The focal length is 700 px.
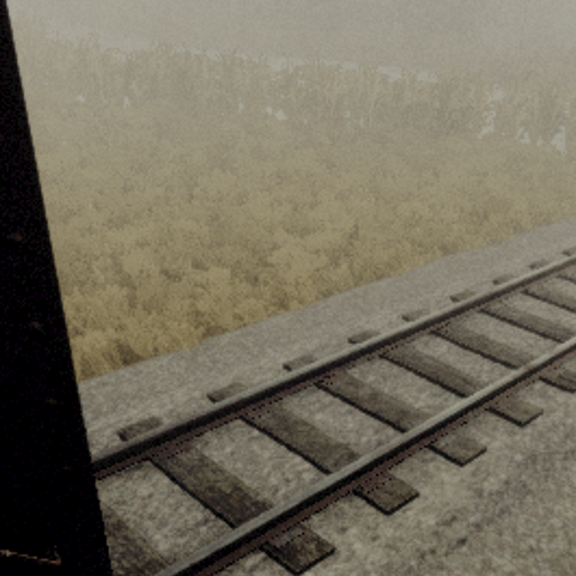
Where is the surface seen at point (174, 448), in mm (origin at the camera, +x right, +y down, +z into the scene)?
(-1029, 1483, 6285)

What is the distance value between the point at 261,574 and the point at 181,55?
23.0m

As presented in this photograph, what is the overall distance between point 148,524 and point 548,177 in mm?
14324

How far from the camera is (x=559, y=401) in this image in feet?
24.0

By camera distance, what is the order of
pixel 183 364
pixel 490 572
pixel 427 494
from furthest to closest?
pixel 183 364 > pixel 427 494 > pixel 490 572

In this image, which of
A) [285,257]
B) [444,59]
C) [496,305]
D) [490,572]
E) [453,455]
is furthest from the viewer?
[444,59]

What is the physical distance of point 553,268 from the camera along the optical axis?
10.5m

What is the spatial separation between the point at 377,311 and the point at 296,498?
4.70 m

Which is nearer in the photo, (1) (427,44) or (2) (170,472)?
(2) (170,472)

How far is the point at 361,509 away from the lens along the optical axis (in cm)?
559

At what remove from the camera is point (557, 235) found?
13129 millimetres

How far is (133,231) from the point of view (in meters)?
12.6

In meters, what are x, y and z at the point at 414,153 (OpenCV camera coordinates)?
(3.42, -3.41, 19.61)

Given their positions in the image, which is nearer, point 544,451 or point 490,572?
point 490,572

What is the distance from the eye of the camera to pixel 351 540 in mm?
5244

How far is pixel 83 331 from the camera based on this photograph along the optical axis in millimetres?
10093

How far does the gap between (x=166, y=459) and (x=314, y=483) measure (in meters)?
1.34

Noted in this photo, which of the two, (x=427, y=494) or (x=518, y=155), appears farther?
(x=518, y=155)

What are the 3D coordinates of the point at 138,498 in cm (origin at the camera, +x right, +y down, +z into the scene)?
(-126, 178, 573)

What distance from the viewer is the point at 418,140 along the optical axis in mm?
19971

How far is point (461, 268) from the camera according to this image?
1139 centimetres

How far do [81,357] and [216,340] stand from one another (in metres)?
1.74
